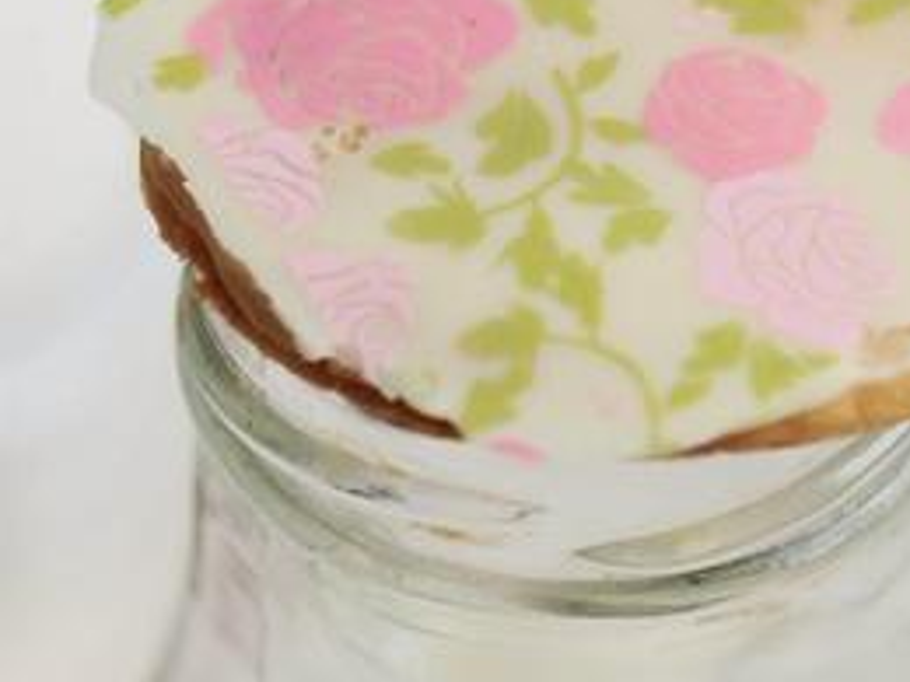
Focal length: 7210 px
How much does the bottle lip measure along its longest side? Looks like 4.4 cm.
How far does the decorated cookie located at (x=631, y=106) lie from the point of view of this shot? Around 44.8 cm.
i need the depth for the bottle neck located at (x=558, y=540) The camera is 45.3 cm from the bottle neck located at (x=558, y=540).
